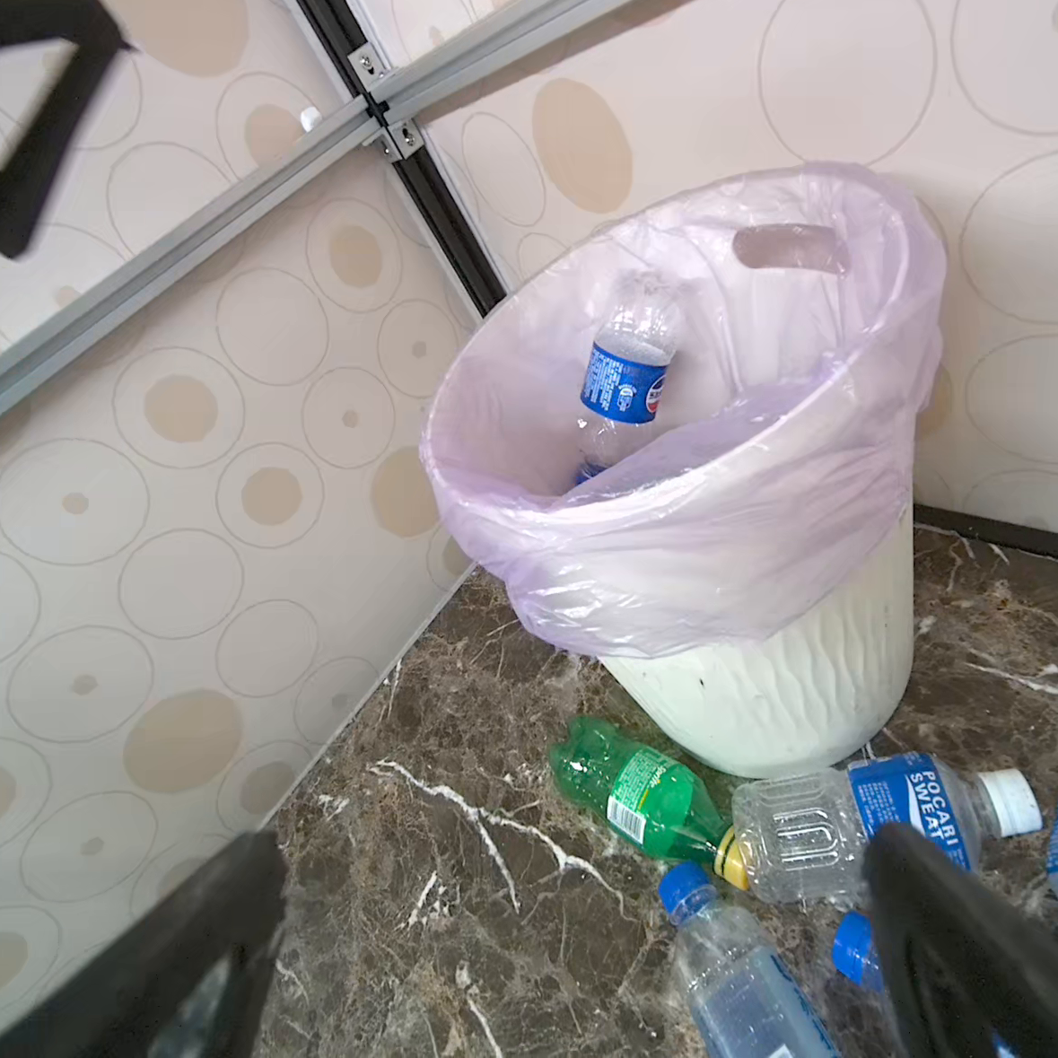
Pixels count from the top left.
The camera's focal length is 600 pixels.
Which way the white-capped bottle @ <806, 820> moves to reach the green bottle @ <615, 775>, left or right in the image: left.
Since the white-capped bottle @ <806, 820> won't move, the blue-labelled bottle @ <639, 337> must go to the right in the image to meet it.
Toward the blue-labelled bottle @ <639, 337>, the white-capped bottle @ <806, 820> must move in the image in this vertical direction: up.
